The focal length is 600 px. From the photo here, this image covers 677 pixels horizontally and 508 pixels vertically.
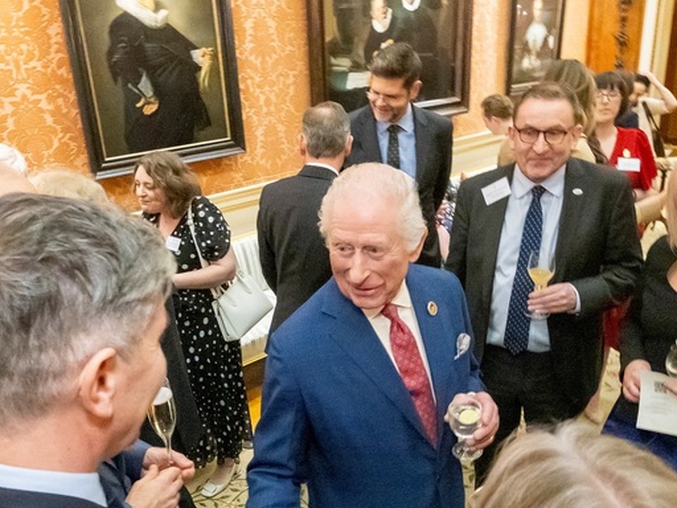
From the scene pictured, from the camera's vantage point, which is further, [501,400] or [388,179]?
[501,400]

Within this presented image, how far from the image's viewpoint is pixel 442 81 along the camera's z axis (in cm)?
542

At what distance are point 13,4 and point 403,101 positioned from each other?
2.17 m

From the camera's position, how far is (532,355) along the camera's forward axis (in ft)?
7.66

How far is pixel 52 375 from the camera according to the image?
82 centimetres

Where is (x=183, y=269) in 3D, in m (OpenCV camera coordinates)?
(-0.77, 0.08, 2.99)

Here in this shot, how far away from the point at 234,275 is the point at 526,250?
153cm

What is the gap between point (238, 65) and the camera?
13.5 ft

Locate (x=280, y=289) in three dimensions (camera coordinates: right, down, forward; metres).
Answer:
(-0.28, 0.17, 2.98)

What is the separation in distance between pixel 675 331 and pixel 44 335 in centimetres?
182

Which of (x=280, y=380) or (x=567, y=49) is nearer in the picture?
(x=280, y=380)

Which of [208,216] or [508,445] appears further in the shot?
[208,216]

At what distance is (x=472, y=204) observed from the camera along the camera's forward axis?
243cm

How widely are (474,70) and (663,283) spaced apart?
427 centimetres

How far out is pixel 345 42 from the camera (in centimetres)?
456

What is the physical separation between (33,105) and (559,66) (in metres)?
3.09

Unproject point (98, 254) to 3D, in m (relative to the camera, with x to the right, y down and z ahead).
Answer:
(-0.33, 0.00, 0.85)

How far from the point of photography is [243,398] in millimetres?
3502

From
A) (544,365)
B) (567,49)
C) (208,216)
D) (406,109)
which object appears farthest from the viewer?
(567,49)

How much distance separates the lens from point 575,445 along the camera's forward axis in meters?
0.81

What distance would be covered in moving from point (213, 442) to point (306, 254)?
1.33 metres

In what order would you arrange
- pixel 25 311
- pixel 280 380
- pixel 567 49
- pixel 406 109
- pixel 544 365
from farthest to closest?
pixel 567 49 → pixel 406 109 → pixel 544 365 → pixel 280 380 → pixel 25 311

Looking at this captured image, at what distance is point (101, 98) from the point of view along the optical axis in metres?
3.55
